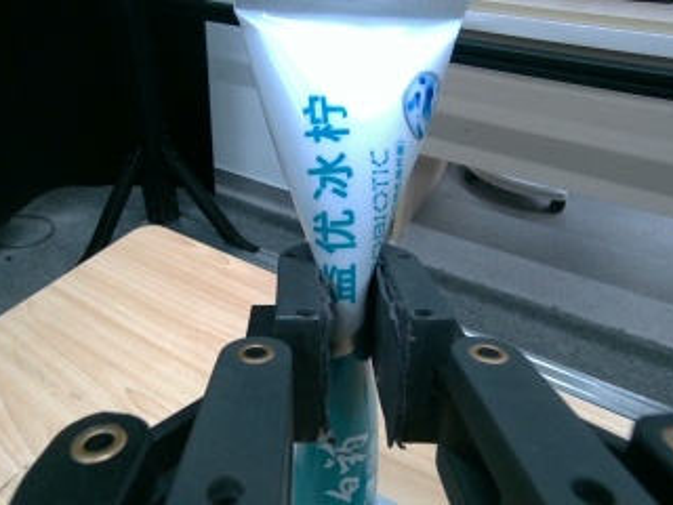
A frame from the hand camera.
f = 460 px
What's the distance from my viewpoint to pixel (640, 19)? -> around 100.5 cm
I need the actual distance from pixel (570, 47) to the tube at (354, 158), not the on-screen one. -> around 110.6 cm
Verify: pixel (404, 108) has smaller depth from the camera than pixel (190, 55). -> yes
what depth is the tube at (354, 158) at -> around 8.2 cm
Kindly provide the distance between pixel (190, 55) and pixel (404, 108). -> around 146.8 cm
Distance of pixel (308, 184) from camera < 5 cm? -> no
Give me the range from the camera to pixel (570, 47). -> around 98.7 cm
